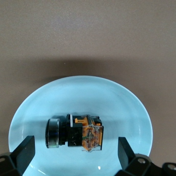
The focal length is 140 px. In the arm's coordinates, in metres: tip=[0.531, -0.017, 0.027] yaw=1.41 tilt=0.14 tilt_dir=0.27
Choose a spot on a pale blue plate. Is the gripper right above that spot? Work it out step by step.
Pale blue plate: at (122, 99)
Going straight down, the gripper lands at: (77, 138)
Error right in the image ≈ 0.058 m
Error up in the image ≈ 0.041 m
Image right, in the arm's axes = (cos(yaw), sin(yaw)) = (cos(1.41), sin(1.41)) = (0.160, 0.987)
Image up, in the arm's axes = (-sin(yaw), cos(yaw)) = (-0.987, 0.160)
Move = error right × image right + error up × image up = 0.058 × (0.160, 0.987) + 0.041 × (-0.987, 0.160) = (-0.031, 0.064) m
Goal = tip + move = (0.531, -0.017) + (-0.031, 0.064) = (0.500, 0.047) m
Distance to move = √((-0.031)² + 0.064²) = 0.071 m
Lined up (within 0.02 m)? 0.071 ≥ 0.02, so no
